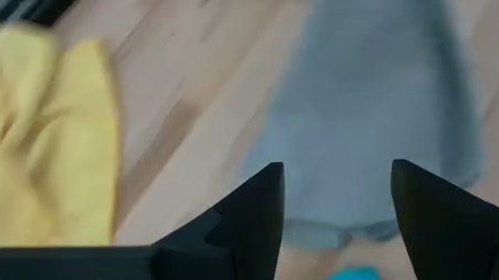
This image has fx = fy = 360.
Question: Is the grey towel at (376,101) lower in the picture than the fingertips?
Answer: no

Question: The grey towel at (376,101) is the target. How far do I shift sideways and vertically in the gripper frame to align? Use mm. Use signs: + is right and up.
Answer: 54, -40

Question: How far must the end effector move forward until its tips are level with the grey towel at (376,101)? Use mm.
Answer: 203

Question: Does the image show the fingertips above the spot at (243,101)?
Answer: no

